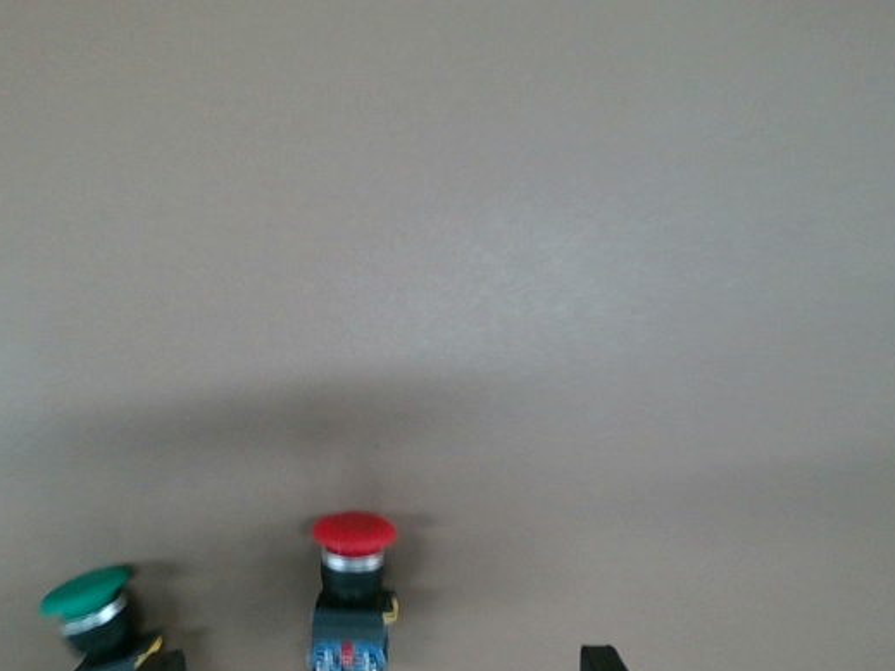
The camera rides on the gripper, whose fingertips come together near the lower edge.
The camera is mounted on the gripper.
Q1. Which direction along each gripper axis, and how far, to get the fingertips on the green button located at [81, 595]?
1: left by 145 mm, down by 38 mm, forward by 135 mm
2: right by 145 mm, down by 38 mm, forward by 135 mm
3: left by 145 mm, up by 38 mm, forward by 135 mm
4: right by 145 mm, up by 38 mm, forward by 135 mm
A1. 1

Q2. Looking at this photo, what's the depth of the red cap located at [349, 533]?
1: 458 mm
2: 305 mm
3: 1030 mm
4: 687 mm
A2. 2

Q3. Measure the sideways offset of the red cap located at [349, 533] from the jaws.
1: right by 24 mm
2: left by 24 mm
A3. 2

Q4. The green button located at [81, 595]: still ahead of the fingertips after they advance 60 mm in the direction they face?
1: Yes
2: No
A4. 1

